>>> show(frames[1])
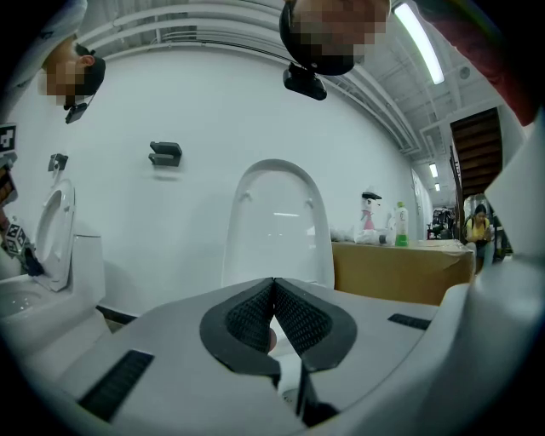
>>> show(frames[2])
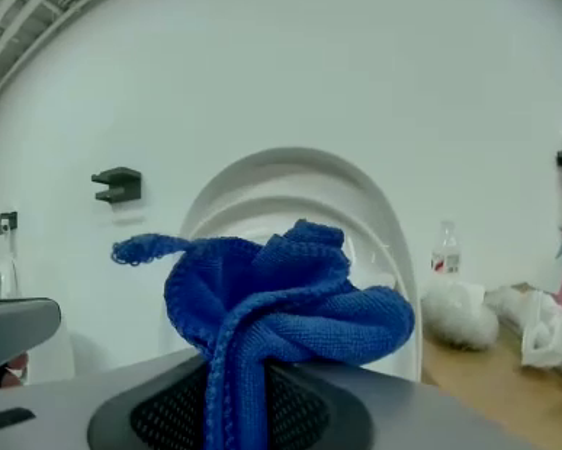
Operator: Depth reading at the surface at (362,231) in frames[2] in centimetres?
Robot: Approximately 26.7 centimeters.
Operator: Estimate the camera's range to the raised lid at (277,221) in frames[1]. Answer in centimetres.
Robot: Approximately 49.3 centimeters.
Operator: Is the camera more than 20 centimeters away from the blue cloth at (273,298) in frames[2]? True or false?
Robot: False.
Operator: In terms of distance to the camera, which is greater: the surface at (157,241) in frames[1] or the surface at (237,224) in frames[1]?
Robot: The surface at (157,241) in frames[1].
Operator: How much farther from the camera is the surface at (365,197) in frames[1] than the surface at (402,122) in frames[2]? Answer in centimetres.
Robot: 61.7 centimeters.
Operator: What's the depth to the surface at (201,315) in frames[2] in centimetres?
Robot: Approximately 8.8 centimeters.
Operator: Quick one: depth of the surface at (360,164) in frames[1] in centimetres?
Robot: Approximately 132.1 centimeters.
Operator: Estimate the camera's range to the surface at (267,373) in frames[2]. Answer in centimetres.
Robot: Approximately 8.4 centimeters.
